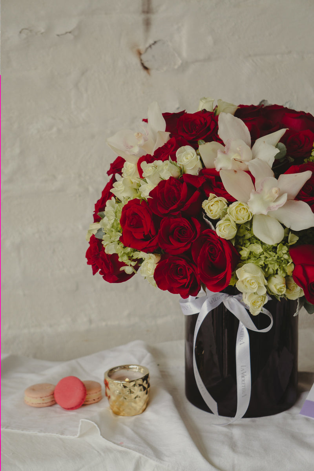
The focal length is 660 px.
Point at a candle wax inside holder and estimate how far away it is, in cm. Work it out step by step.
Location: (125, 375)
Edge pixels: (110, 375), (142, 375)
Size in the image = 142 − 110 = 32 px
Actual size ≈ 4.4 cm
Depth = focal length × actual size ÷ size in the image = 660 × 4.4 ÷ 32 = 90.8 cm
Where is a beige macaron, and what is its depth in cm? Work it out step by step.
Location: (40, 395)
Edge pixels: (24, 397), (53, 393)
Size in the image = √((53 − 24)² + (397 − 393)²) = 29 px
Actual size ≈ 4.1 cm
Depth = focal length × actual size ÷ size in the image = 660 × 4.1 ÷ 29 = 93.3 cm
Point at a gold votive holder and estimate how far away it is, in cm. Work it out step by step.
Location: (127, 389)
Edge pixels: (126, 364), (128, 415)
Size in the image = √((128 − 126)² + (415 − 364)²) = 51 px
Actual size ≈ 6.6 cm
Depth = focal length × actual size ÷ size in the image = 660 × 6.6 ÷ 51 = 85.4 cm
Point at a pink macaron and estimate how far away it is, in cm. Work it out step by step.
Location: (70, 393)
Edge pixels: (68, 409), (72, 376)
Size in the image = √((72 − 68)² + (409 − 376)²) = 33 px
Actual size ≈ 4.5 cm
Depth = focal length × actual size ÷ size in the image = 660 × 4.5 ÷ 33 = 90.0 cm
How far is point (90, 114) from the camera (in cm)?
112.2
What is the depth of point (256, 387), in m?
0.824
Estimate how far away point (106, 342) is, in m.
1.164
